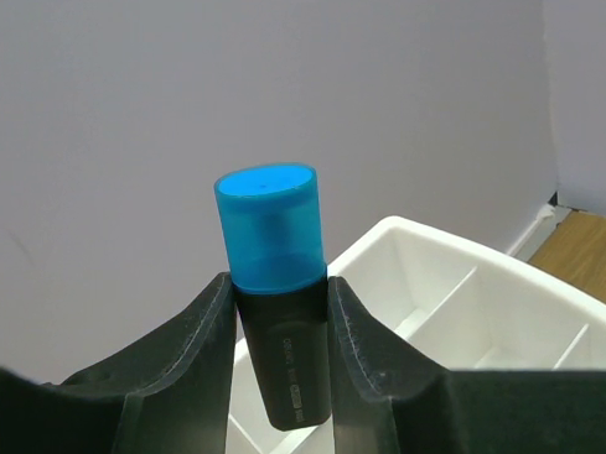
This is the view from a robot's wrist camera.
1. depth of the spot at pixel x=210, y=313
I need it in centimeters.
about 11 centimeters
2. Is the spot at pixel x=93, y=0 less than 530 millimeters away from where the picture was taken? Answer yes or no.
yes
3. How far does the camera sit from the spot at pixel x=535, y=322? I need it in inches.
about 8 inches
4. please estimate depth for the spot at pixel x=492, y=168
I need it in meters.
about 0.54 meters
